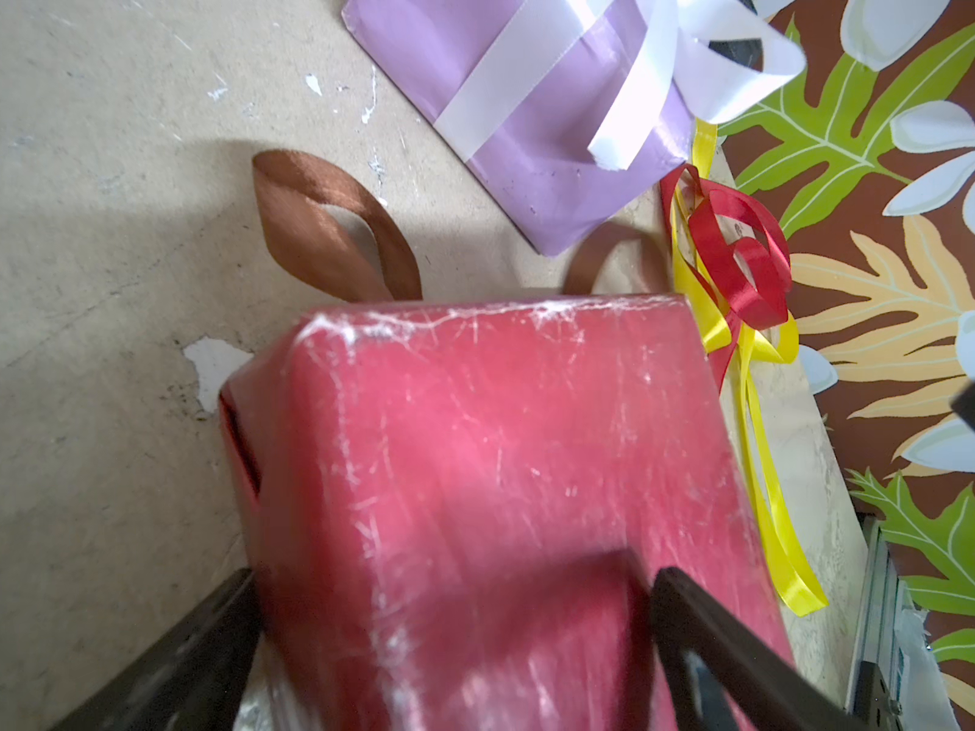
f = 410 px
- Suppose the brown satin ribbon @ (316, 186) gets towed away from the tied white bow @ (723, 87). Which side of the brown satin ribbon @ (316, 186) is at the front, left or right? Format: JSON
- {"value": "left"}
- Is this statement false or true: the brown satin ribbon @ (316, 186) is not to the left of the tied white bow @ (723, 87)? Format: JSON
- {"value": "false"}
